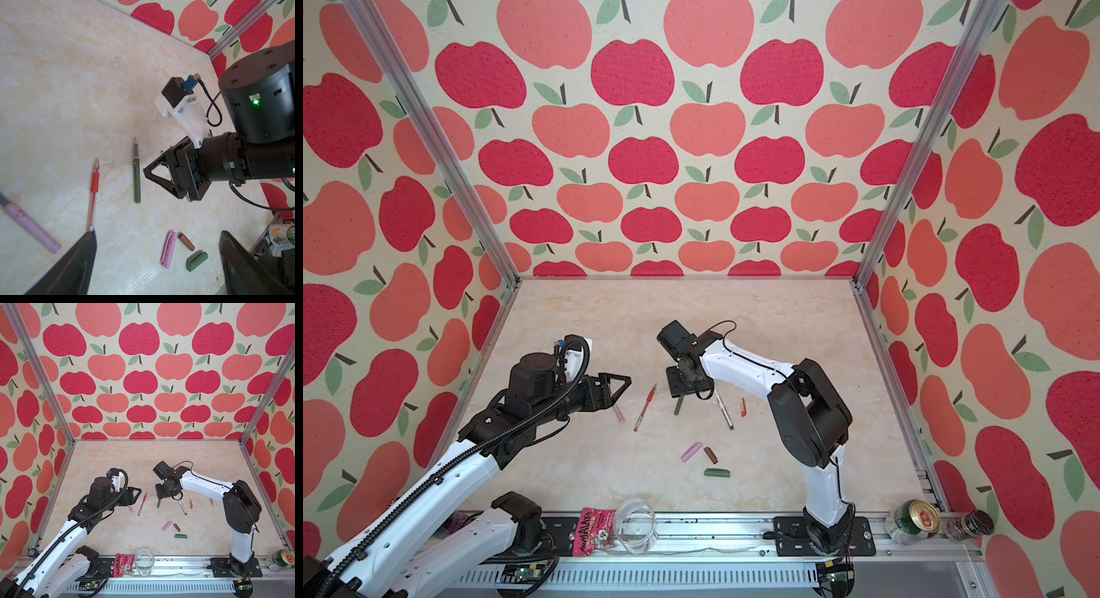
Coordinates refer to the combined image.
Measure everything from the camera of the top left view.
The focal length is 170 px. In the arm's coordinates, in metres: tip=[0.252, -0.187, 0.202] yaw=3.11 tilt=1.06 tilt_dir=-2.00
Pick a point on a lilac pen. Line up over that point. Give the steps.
Lilac pen: pixel (24, 219)
Where the gripper would land: (76, 237)
Error right in the picture ≈ -0.067 m
Error up in the picture ≈ 0.019 m
Picture right, in the arm's axes = (cos(yaw), sin(yaw)) = (cos(3.11), sin(3.11)) = (-1.000, 0.032)
Picture up, in the arm's axes = (-sin(yaw), cos(yaw)) = (-0.032, -1.000)
Move = error right × picture right + error up × picture up = -0.067 × (-1.000, 0.032) + 0.019 × (-0.032, -1.000) = (0.066, -0.021) m
Goal = tip + move = (0.252, -0.187) + (0.066, -0.021) = (0.318, -0.208) m
Length of the move = √(0.066² + (-0.021)²) = 0.069 m
Lined up before the move (within 0.02 m)? 0.069 ≥ 0.02, so no
